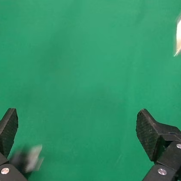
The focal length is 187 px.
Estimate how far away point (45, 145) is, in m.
0.272
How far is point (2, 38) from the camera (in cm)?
29.5
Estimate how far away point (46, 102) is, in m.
0.281
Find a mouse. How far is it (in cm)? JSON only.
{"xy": [27, 157], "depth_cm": 26.8}
